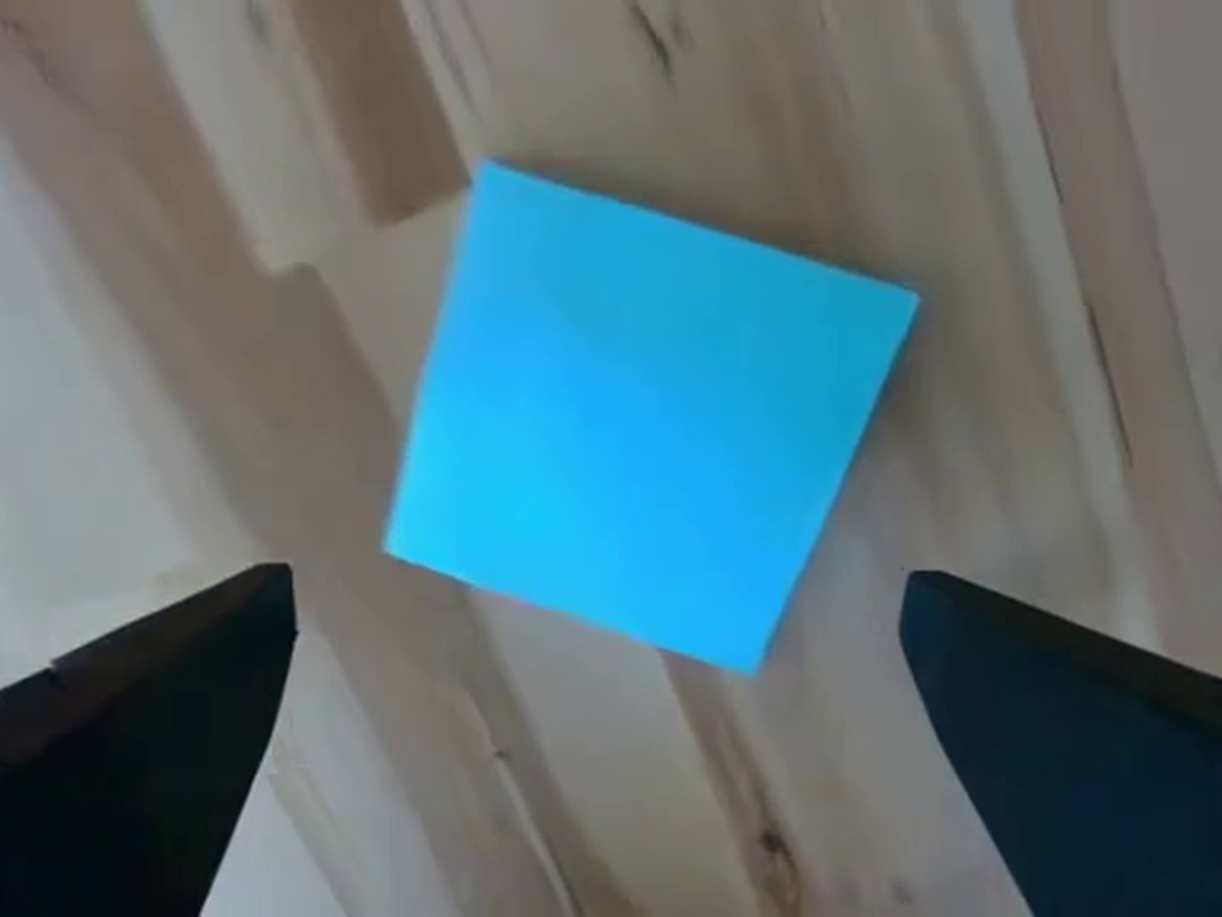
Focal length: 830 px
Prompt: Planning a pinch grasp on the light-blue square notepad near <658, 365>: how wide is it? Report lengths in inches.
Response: About 3.0 inches across.

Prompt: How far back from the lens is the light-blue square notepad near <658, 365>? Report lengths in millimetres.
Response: Somewhere near 145 millimetres.

